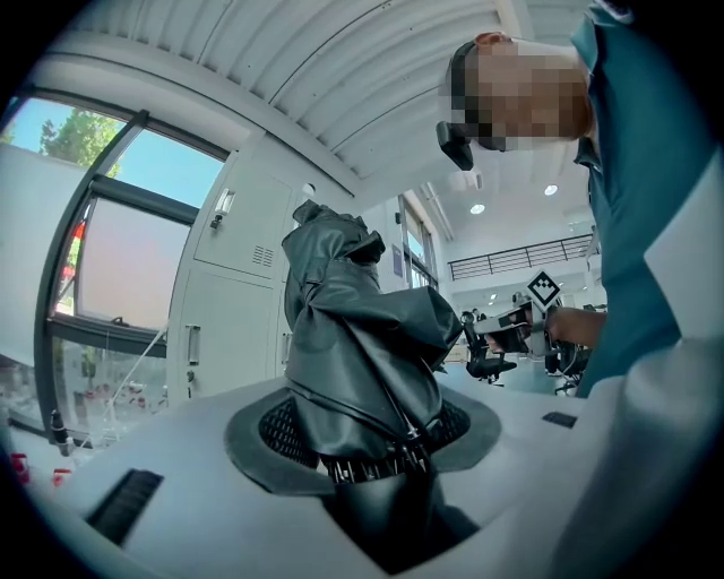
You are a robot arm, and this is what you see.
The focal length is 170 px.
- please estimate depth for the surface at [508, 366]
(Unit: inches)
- The camera is 62.3 in from the surface at [508, 366].
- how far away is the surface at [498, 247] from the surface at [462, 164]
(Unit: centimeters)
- Straight line: 699.7 cm.
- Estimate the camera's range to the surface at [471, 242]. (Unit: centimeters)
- It's roughly 585.4 cm from the lens.
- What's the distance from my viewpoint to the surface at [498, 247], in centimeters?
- Around 514.7 cm.
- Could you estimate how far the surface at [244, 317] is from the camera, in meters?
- It's about 0.483 m away.
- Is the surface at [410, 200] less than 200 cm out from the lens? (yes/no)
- No.
